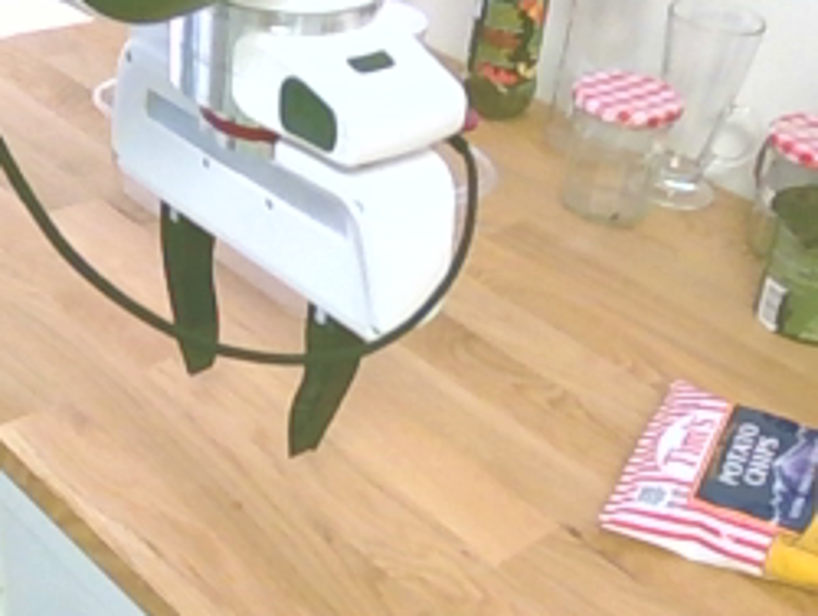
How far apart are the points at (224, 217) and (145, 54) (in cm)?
8.4
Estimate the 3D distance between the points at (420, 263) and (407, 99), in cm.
6.6
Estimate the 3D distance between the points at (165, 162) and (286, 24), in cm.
13.1
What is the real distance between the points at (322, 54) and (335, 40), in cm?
0.9
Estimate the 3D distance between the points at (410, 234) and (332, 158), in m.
0.043
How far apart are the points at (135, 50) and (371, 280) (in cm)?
17.4
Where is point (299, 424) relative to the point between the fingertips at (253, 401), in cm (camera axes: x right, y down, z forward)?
2.6, 1.2, -4.3
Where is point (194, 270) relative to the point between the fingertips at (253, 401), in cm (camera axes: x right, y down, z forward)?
-2.8, -6.5, -2.0
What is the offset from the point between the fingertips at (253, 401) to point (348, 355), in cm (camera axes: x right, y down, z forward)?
4.9, -2.0, -6.2
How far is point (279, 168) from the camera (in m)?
0.546
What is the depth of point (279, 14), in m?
0.491
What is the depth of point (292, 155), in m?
0.516
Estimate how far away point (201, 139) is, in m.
0.580
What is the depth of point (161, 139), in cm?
59.9
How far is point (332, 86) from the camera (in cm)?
48.9
